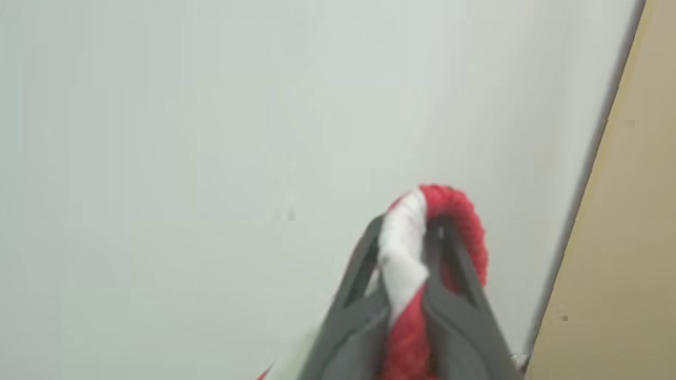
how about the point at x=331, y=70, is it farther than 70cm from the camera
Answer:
no
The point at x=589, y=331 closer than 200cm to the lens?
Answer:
yes
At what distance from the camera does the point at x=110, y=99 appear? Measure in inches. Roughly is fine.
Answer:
16in
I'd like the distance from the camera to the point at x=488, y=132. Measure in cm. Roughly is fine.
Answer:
72cm
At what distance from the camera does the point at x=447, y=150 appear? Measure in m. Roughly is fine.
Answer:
0.71m
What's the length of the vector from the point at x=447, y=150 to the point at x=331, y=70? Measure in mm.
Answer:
250mm
